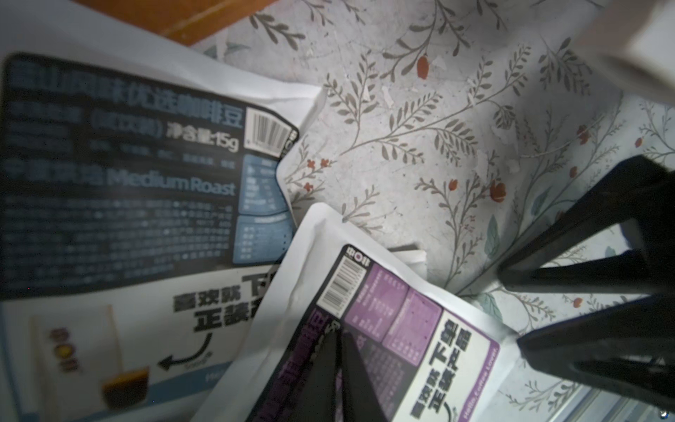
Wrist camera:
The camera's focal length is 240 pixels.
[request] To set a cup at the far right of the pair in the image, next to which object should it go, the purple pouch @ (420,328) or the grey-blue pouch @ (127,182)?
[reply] The purple pouch
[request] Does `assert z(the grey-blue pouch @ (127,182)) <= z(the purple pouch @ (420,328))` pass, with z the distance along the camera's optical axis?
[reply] Yes
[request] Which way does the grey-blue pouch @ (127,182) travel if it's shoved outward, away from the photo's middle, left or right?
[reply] Left
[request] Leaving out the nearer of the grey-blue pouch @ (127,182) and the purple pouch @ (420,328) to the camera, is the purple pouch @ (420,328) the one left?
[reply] Yes
